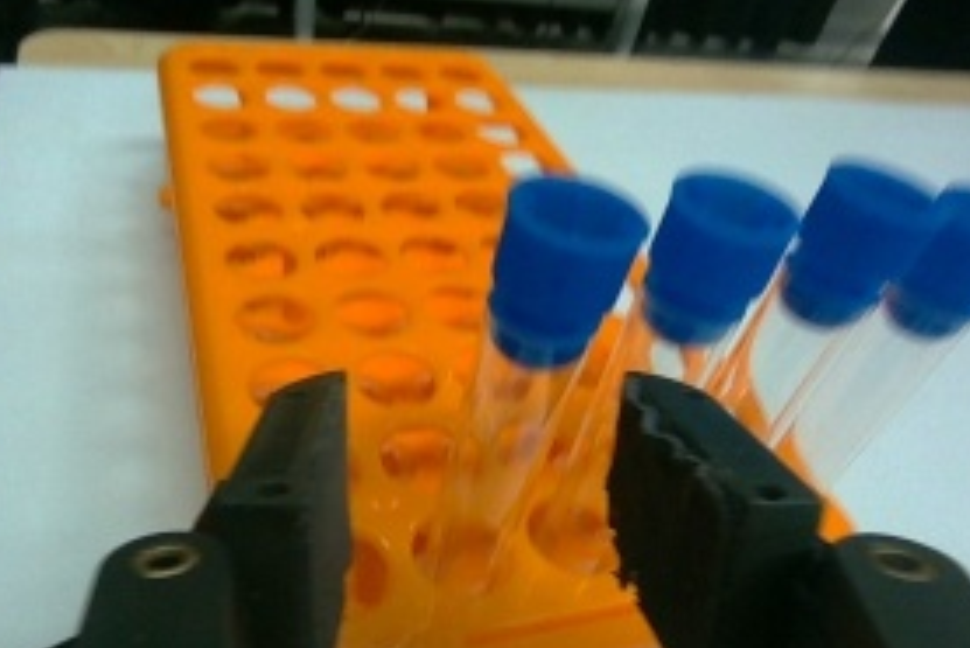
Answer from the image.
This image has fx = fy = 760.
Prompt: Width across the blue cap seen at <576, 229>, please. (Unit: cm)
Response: Close to 1.4 cm.

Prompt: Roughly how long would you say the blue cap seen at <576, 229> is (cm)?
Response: I'd put the blue cap seen at <576, 229> at 2.3 cm.

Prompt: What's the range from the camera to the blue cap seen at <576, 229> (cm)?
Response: Maybe 8.8 cm.

